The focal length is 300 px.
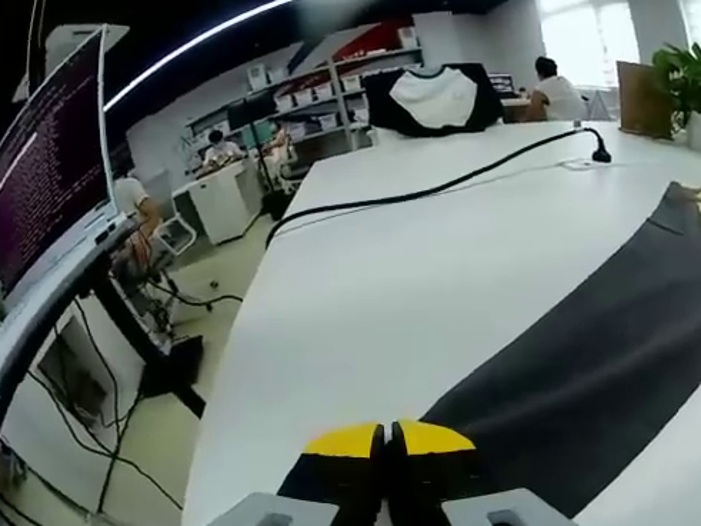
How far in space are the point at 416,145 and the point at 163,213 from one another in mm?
1712

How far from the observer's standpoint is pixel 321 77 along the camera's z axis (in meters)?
4.217

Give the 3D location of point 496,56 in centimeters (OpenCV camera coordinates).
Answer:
(225.6, -356.2, 373.6)

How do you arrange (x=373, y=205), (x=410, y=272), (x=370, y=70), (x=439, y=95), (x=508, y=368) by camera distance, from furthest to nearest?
1. (x=370, y=70)
2. (x=439, y=95)
3. (x=373, y=205)
4. (x=410, y=272)
5. (x=508, y=368)

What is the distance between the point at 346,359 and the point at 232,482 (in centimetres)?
9.6

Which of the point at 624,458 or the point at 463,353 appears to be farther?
the point at 463,353

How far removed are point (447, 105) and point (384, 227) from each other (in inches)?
32.13

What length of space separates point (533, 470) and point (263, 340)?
184 millimetres

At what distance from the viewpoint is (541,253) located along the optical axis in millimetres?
195

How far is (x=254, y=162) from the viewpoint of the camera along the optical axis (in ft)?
11.923

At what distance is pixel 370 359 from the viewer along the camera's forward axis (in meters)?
0.161

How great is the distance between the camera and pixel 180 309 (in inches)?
81.64

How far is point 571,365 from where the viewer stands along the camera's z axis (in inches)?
4.31

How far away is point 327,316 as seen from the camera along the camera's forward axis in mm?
207

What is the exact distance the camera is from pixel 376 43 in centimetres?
394.8

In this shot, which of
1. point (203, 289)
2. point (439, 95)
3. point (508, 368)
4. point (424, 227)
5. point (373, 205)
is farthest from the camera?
point (203, 289)

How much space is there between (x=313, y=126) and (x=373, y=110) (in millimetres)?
4094

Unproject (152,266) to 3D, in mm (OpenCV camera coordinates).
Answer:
(-1200, -6, 1522)

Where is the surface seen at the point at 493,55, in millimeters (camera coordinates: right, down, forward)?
(2202, -3575, 3732)

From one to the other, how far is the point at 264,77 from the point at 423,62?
2549 mm

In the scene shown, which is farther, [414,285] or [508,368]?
[414,285]

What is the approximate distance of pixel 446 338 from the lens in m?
0.157

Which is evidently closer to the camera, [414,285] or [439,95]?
[414,285]
